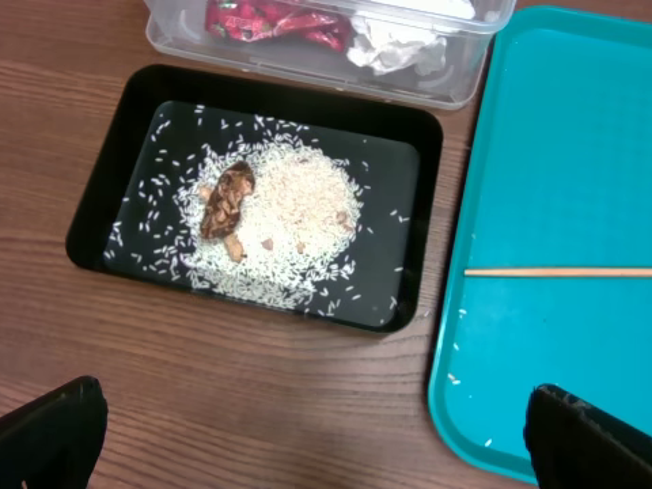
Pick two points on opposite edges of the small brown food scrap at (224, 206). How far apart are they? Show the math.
True size ≈ 7.1 cm
Endpoints: (211, 238), (244, 162)
Apparent size = √((244 − 211)² + (238 − 162)²) = 83 px
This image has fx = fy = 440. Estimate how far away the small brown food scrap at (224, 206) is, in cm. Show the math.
Distance from the camera = focal length × true size / apparent size = 440 × 7.1 / 83 = 37.6 cm
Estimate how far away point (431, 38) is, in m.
0.346
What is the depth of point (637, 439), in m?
0.068
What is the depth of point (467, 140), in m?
0.392
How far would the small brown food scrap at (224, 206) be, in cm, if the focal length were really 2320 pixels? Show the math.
Distance from the camera = focal length × true size / apparent size = 2320 × 7.1 / 83 = 198.5 cm
